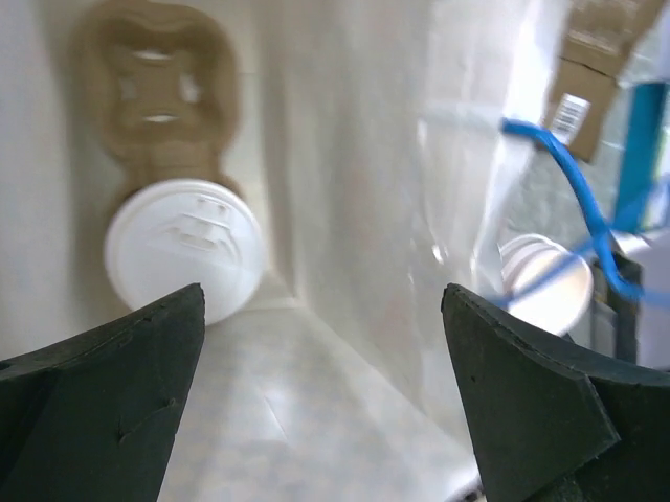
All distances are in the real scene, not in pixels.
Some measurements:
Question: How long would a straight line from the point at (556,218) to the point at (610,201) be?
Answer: approximately 9.0cm

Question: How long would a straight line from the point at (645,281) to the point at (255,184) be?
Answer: approximately 55.5cm

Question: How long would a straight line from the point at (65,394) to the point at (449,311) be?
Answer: approximately 11.9cm

